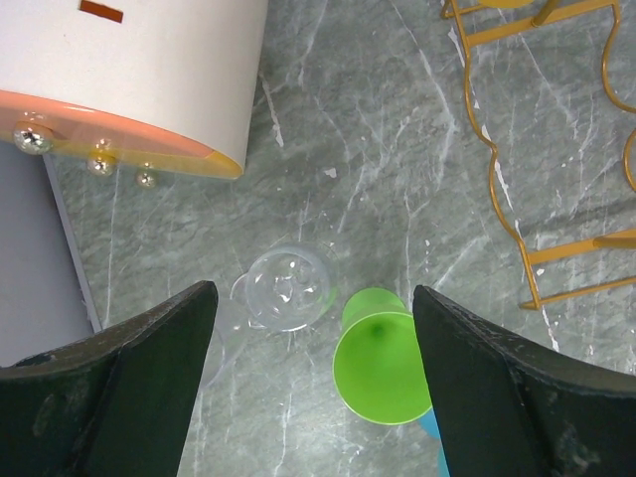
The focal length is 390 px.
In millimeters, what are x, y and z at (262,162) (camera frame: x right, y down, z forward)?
(-63, -92, 455)

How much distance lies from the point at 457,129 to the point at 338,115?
136 mm

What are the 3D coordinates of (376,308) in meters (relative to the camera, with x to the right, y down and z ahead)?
(0.044, 0.050, 0.291)

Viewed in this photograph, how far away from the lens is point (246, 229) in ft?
1.501

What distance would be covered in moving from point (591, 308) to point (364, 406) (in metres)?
0.307

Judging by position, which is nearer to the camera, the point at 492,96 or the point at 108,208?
the point at 492,96

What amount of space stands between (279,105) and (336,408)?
1.179ft

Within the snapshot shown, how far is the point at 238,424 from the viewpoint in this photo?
0.460 metres

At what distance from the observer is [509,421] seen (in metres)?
0.080

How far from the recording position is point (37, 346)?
0.419 m

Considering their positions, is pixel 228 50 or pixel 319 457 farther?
pixel 319 457

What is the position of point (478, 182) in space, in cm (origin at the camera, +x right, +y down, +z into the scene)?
(18.2, -6.6, 43.7)

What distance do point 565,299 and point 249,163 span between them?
39.0 centimetres

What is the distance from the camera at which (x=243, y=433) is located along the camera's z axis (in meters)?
0.460

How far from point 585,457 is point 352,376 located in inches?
10.53

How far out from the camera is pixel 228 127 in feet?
0.978

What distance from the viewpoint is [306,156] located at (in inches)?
17.78

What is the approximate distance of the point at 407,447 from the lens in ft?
1.460

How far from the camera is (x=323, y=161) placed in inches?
17.72

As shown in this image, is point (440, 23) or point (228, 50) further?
point (440, 23)

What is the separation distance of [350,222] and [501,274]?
0.180 m
